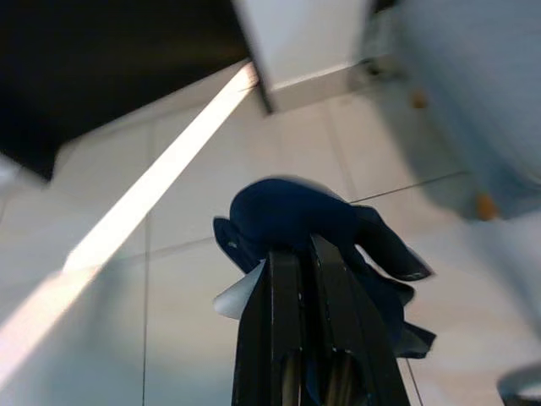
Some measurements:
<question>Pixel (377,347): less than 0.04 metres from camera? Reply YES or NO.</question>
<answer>NO</answer>
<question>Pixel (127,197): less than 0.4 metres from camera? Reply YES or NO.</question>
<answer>NO</answer>
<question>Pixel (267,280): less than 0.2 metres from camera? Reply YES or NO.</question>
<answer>YES</answer>
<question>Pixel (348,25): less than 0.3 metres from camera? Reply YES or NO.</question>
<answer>NO</answer>
